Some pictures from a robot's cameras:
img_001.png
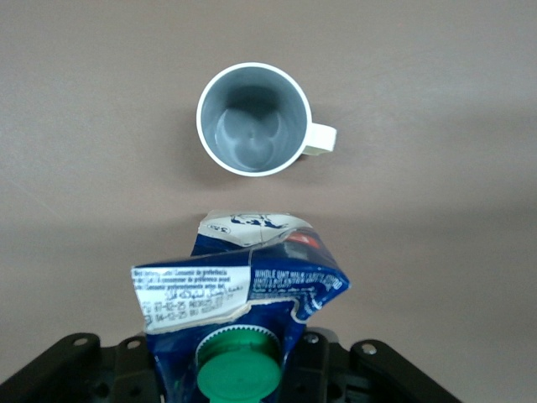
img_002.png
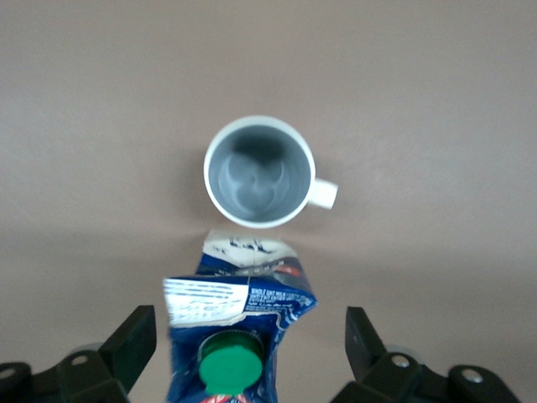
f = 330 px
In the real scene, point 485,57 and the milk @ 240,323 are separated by 381 mm, point to point.
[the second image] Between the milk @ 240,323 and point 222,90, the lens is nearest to the milk @ 240,323.
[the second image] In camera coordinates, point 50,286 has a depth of 325 mm.
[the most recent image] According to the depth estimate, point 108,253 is 328 mm from the camera.
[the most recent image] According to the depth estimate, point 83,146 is 323 mm from the camera.
